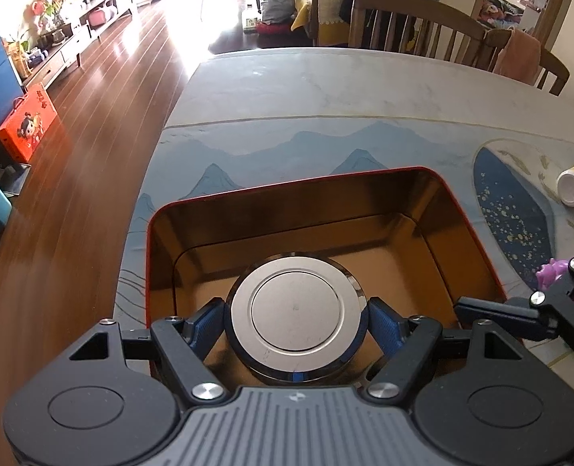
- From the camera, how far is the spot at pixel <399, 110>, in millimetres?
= 311
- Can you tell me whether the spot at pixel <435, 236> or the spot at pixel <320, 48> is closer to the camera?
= spot at pixel <435, 236>
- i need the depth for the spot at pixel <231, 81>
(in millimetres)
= 333
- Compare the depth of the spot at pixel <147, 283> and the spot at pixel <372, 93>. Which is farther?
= spot at pixel <372, 93>
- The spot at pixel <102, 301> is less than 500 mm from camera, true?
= no
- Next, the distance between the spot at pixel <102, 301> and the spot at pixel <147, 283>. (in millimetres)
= 1017
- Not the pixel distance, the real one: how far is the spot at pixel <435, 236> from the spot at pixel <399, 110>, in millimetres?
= 190
